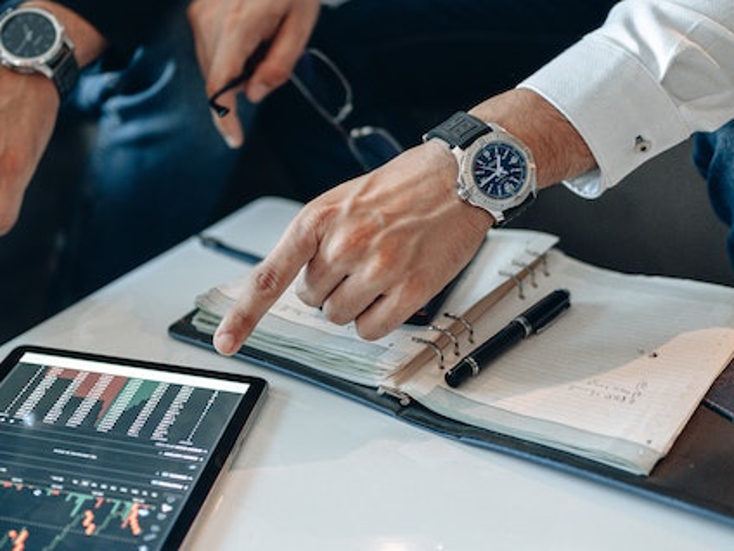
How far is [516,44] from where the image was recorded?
1221 mm

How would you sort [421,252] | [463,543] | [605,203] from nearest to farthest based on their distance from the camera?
[463,543]
[421,252]
[605,203]

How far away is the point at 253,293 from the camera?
2.37 feet

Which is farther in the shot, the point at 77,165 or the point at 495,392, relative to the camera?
the point at 77,165

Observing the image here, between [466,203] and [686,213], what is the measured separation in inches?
17.3

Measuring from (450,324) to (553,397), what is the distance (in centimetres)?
10

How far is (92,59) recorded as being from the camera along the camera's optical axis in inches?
41.9

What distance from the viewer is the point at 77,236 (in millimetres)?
1253

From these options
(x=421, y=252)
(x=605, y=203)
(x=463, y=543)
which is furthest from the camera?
(x=605, y=203)

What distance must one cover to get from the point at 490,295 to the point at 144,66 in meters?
0.54

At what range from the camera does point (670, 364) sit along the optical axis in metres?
0.73

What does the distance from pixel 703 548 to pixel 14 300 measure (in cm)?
101

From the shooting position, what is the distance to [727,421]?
688 millimetres

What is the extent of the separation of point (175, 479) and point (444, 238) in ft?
0.88

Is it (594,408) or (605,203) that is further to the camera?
(605,203)

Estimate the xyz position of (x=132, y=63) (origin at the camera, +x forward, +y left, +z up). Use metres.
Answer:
(1.14, 0.27, 0.25)

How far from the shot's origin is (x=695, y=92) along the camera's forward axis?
83 centimetres

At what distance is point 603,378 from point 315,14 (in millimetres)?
535

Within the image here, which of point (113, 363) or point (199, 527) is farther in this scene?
point (113, 363)

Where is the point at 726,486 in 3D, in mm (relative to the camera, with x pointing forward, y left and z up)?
(633, -216, -127)

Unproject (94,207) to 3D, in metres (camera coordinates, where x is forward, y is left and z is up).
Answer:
(1.23, 0.34, 0.09)

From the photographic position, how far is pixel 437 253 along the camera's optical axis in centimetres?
76

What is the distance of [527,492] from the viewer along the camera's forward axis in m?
0.66
